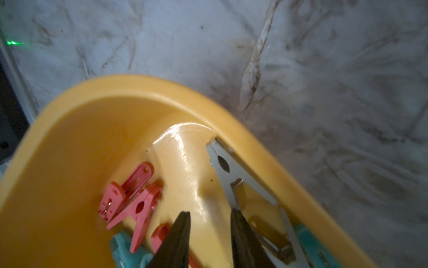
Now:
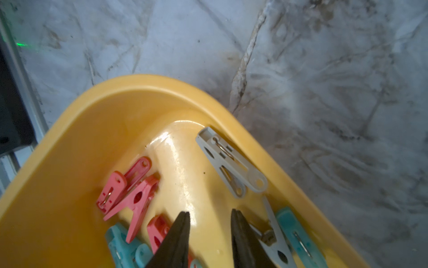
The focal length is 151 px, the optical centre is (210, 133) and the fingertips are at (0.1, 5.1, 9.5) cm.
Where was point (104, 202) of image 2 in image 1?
[105, 211]
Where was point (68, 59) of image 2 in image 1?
[60, 56]
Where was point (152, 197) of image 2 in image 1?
[155, 207]
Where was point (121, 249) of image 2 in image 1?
[125, 259]
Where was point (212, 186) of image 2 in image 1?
[221, 195]
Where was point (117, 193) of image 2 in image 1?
[116, 204]
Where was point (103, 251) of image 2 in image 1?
[108, 261]
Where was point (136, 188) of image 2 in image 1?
[137, 196]
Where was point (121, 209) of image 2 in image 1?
[123, 219]
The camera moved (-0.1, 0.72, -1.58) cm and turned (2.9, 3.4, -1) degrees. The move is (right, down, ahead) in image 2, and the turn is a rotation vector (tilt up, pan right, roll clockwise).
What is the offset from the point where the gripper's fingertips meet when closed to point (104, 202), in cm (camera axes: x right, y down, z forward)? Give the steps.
In image 1: (105, 211)
Lens distortion: small
Corrected for the turn = (105, 211) rotated by (-2.9, -3.4, 1) degrees = (86, 223)
Disparity in y = 223 - 202 = 21 px
Pixels from centre = 223 - 133 = 90 px
Depth = (focal length × move down - pixels from centre × move ahead) / disparity = (151 × 0.72 - 90 × (-1.58)) / 21 = (108.72 - (-142.2)) / 21 = 250.92 / 21 = 11.9 cm
Right of the camera ≈ -8.4 cm
Down from the camera ≈ 5.1 cm
From the fingertips = (right, down, depth) - fingertips = (-8.4, 5.1, 11.9) - (0.1, 5.1, 9.5) = (-8.5, 0.0, 2.4) cm
Between the fingers? no
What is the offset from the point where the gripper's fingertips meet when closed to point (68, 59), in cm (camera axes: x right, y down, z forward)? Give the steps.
In image 1: (60, 56)
Lens distortion: small
Corrected for the turn = (60, 56) rotated by (-2.9, -3.4, 1) degrees = (47, 58)
Disparity in x = 47 - 68 = -21 px
Pixels from centre = 47 - 210 = -163 px
Depth = (focal length × move right - pixels from centre × move ahead) / disparity = (151 × (-0.1) - (-163) × (-1.58)) / (-21) = (-15.1 - 257.54) / (-21) = -272.64 / (-21) = 13.0 cm
Right of the camera ≈ -12.4 cm
Down from the camera ≈ -6.0 cm
From the fingertips = (right, down, depth) - fingertips = (-12.4, -6.0, 13.0) - (0.1, 5.1, 9.5) = (-12.5, -11.1, 3.5) cm
Between the fingers? no
